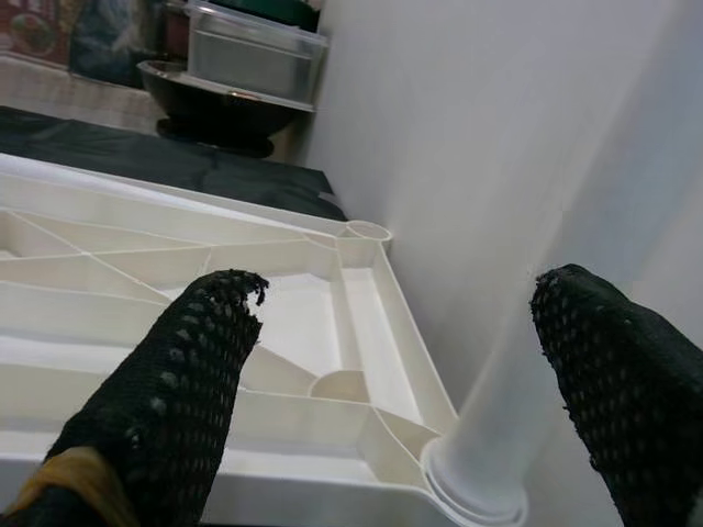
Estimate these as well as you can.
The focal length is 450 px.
Operator: Need depth of point (159, 86) from the camera.
Robot: 89.3cm
Operator: Please tell me the depth of point (274, 408) as seen from the camera.
Robot: 23.6cm
Operator: What's the camera's distance to point (171, 223)?
Robot: 43.1cm
Operator: how far between point (327, 310) and point (159, 86)
Robot: 74.1cm
